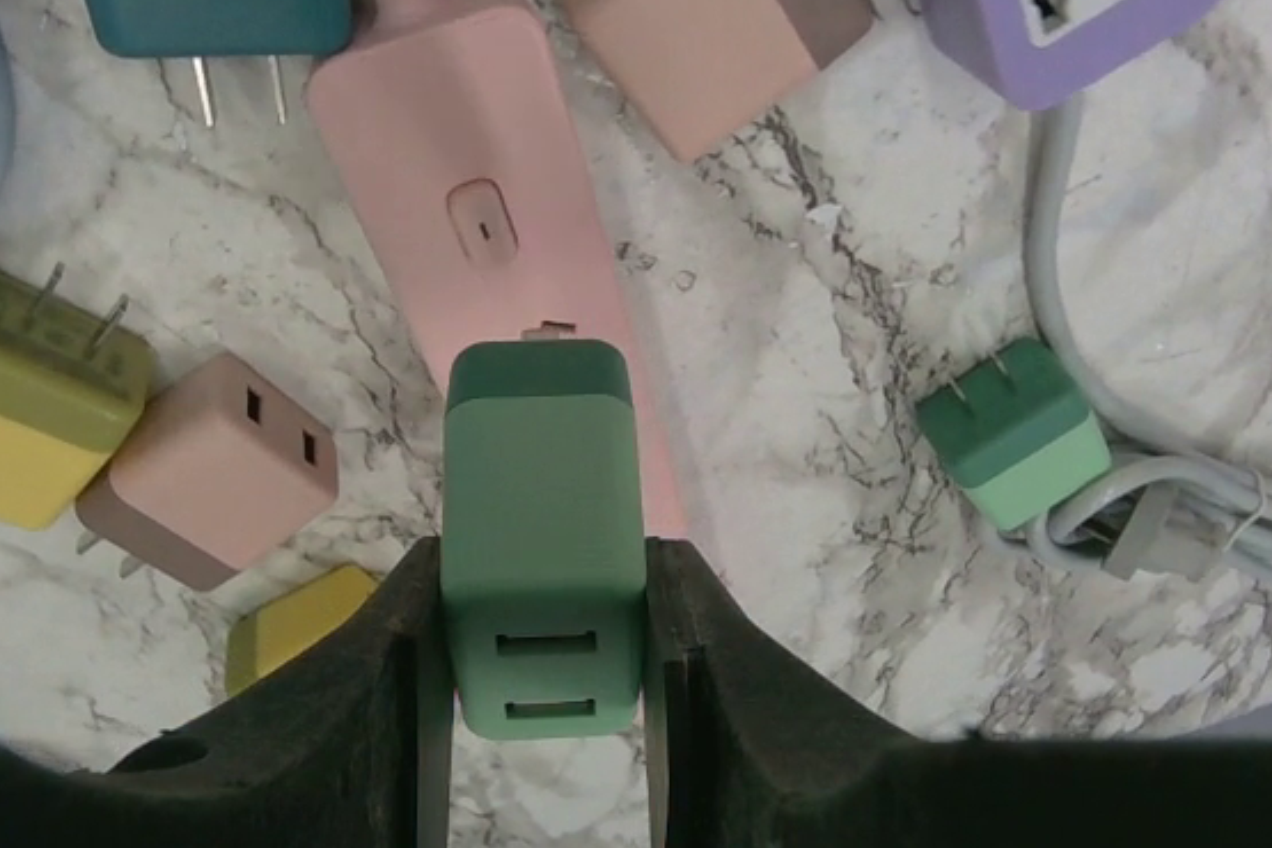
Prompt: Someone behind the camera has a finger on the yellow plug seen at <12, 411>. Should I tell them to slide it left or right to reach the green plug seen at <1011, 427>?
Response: right

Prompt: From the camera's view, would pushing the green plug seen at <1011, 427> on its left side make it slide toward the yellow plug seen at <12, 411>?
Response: no

